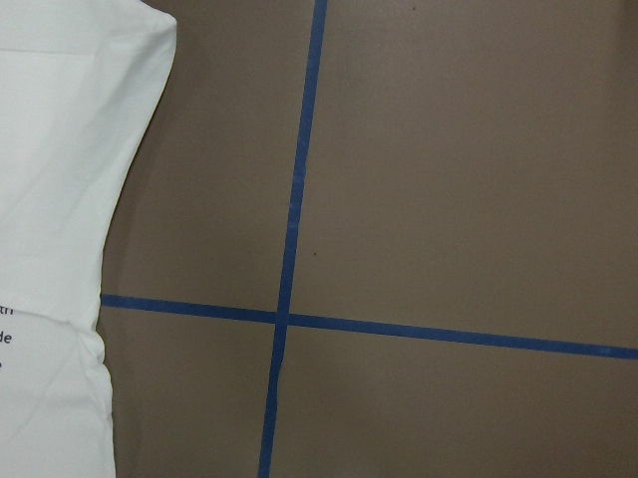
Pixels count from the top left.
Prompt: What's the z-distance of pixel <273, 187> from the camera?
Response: 38 cm.

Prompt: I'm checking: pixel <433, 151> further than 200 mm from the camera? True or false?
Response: True.

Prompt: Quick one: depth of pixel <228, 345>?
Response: 38 cm.

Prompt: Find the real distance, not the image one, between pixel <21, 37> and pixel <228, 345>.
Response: 30 cm.

